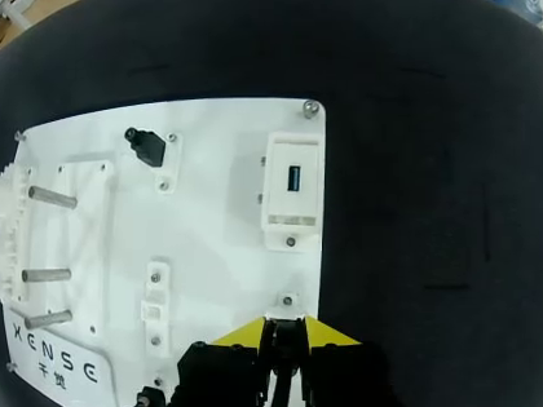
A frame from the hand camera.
Next: the spot at pixel [334, 310] or the spot at pixel [176, 40], which is closer to the camera?
The spot at pixel [334, 310], by the look of it.
Please tell me the depth of the spot at pixel [380, 136] as seen from the camera.
Close to 0.161 meters.
Let me know the depth of the spot at pixel [248, 200].
The spot at pixel [248, 200] sits about 0.150 meters away.
So how far away from us is the spot at pixel [286, 248] in this picture?
It's roughly 0.142 meters from the lens.
Given 0.3 meters, is the spot at pixel [244, 181] nearer the camera than that? Reply YES or NO.
YES
